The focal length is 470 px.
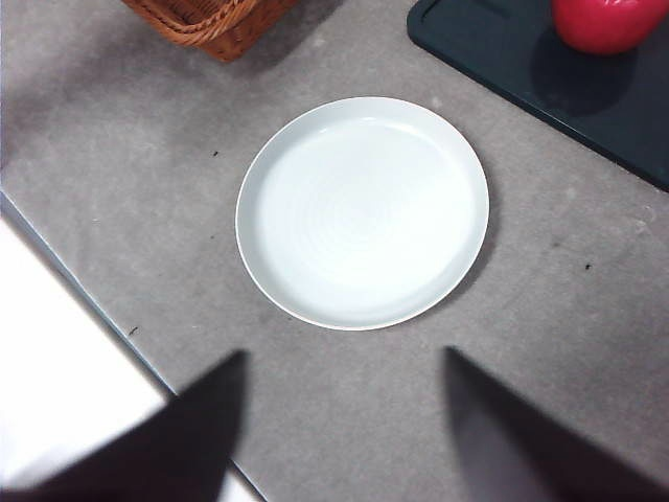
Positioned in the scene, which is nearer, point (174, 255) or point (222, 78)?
point (174, 255)

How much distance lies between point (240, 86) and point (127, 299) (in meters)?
0.21

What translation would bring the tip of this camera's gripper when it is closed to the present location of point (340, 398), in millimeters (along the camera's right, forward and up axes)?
(-3, 195, -71)

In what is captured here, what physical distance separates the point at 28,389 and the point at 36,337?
40 millimetres

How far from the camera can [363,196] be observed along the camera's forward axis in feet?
1.19

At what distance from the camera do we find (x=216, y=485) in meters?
0.10

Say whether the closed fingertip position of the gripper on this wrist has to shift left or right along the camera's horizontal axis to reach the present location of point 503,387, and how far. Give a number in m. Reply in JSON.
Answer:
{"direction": "right", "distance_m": 0.032}

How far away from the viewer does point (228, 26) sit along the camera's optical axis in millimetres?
377

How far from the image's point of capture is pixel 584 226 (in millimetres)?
327

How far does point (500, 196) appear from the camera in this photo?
346 mm

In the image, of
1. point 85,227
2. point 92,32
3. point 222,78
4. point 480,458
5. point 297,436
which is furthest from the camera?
point 92,32

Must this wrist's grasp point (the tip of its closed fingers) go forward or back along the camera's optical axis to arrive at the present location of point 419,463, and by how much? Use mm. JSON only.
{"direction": "forward", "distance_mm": 173}

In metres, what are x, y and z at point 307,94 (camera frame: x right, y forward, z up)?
(-0.030, 0.407, 0.134)

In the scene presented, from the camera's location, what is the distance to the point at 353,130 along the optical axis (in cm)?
38.3

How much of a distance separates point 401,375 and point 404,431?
0.03 meters

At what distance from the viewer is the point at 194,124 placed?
41.8cm

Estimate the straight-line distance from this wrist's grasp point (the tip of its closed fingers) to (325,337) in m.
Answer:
0.21

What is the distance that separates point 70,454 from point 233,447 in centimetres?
30.3

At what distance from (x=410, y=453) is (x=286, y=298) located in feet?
0.43

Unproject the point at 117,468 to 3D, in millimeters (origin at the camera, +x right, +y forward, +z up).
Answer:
(-34, 72, -33)

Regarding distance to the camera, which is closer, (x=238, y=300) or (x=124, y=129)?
(x=238, y=300)

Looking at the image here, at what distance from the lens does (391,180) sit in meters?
0.36

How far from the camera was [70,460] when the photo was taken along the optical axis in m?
0.34

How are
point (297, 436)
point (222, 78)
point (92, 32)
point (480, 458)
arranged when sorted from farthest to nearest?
point (92, 32), point (222, 78), point (297, 436), point (480, 458)

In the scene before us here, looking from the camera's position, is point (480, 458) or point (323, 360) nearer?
point (480, 458)

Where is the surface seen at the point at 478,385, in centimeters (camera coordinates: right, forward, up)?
(2.8, 9.8, -2.8)

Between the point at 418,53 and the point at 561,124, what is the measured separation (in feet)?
0.43
